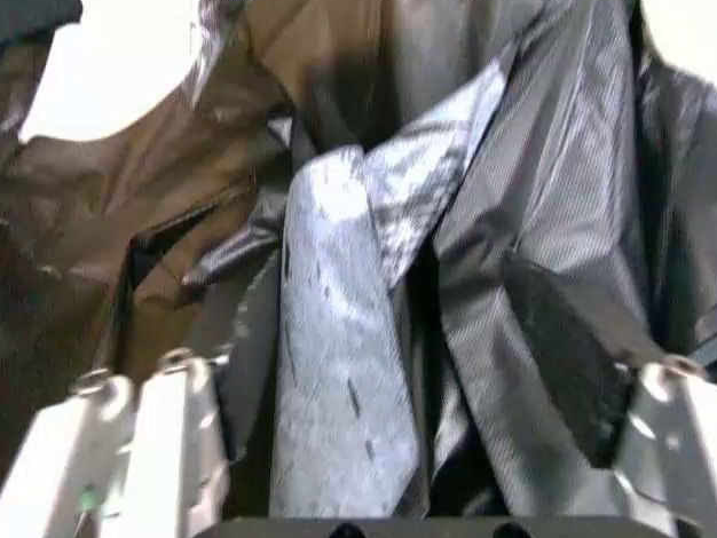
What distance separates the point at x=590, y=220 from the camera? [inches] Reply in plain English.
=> The point at x=590, y=220 sits 5.9 in from the camera.
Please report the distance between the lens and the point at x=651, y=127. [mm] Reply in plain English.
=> In camera coordinates, the point at x=651, y=127 has a depth of 162 mm.
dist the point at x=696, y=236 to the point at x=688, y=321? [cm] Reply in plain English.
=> The actual distance between the point at x=696, y=236 and the point at x=688, y=321 is close to 2.4 cm.
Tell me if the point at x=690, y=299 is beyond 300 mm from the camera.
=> No.
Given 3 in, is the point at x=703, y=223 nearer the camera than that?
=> No.
